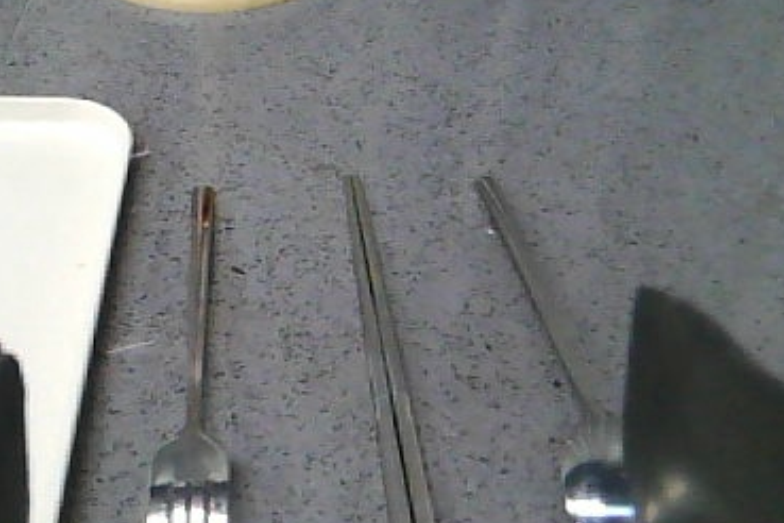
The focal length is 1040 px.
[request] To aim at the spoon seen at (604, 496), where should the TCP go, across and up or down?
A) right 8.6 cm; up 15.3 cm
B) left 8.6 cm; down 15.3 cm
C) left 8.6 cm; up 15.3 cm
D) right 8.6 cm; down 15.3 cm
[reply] D
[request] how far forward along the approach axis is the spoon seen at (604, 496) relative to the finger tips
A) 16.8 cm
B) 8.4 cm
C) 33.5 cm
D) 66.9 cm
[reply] A
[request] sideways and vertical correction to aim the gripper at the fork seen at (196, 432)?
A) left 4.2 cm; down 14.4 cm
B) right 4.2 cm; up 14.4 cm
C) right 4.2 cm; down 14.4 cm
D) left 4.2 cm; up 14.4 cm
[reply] A
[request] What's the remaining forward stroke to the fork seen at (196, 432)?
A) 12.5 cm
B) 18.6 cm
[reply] B
